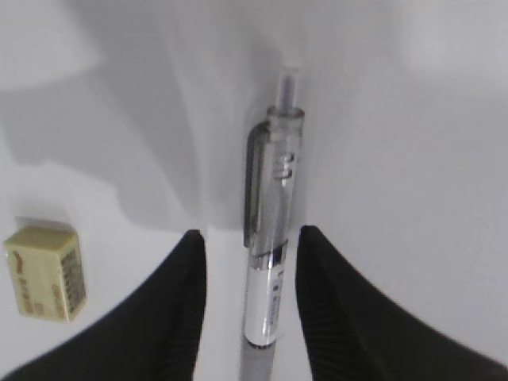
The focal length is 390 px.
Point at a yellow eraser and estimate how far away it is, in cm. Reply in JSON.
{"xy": [44, 272], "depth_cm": 13.6}
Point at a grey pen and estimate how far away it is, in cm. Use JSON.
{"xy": [267, 262], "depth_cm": 12.6}
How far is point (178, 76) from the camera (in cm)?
11.3
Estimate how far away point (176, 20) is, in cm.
10.7
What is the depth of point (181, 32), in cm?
10.8
